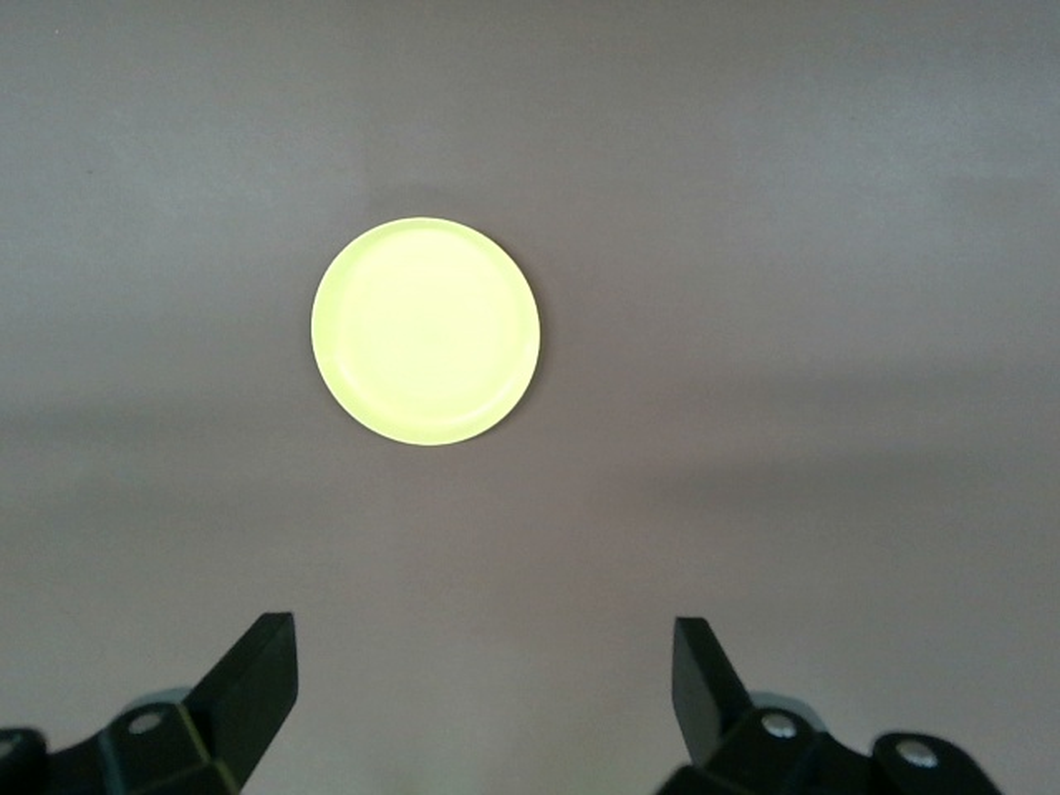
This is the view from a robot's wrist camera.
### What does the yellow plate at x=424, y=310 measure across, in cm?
18.4

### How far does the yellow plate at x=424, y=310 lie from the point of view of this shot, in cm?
52.4

